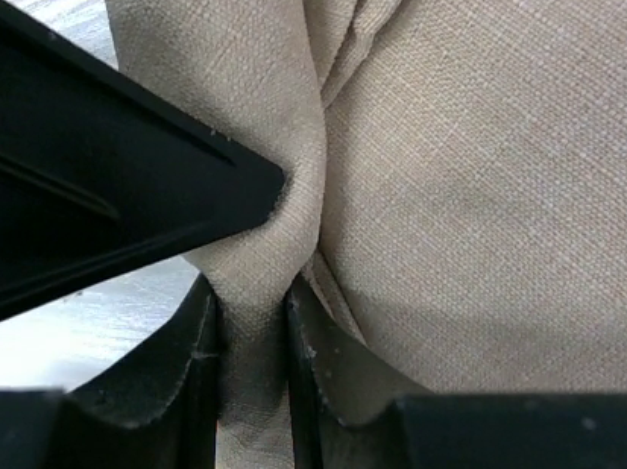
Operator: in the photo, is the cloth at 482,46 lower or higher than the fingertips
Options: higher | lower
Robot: higher
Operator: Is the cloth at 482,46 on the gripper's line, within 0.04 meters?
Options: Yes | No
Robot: No
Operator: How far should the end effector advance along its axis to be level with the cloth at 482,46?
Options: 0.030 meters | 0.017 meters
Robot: 0.017 meters
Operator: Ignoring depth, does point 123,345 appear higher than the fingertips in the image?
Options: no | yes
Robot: no
